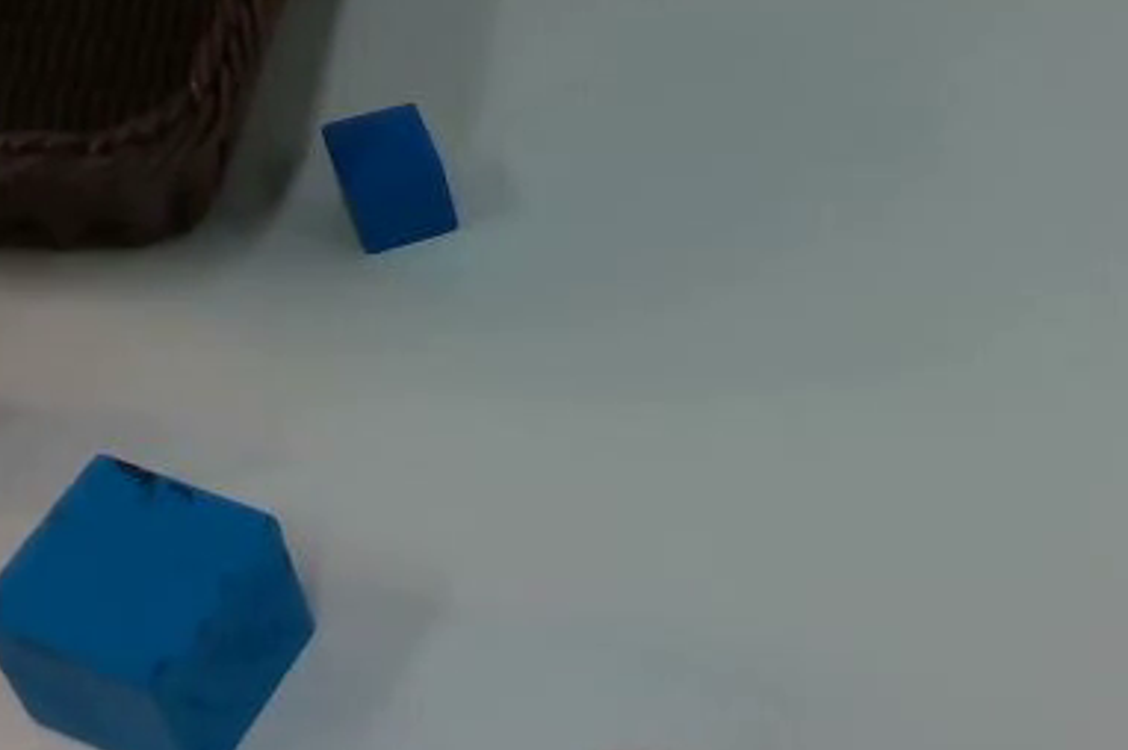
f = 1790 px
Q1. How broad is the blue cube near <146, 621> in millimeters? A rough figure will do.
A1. 67

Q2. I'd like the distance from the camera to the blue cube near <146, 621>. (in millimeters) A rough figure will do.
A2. 395

